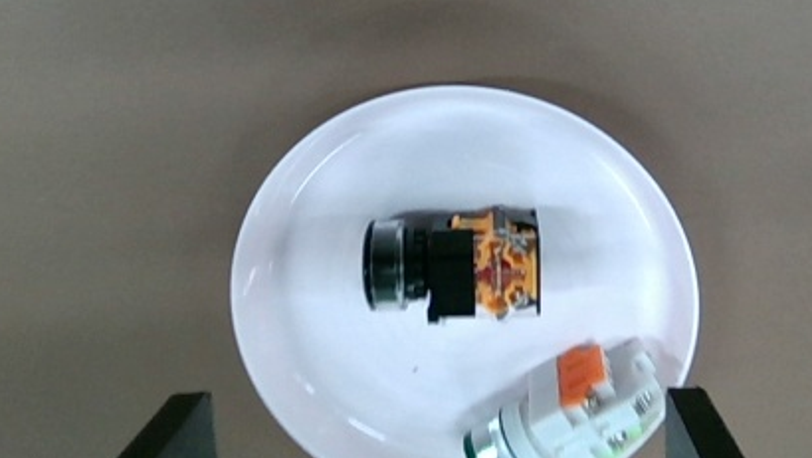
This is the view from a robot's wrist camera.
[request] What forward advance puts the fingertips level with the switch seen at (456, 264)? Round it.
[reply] 12 cm
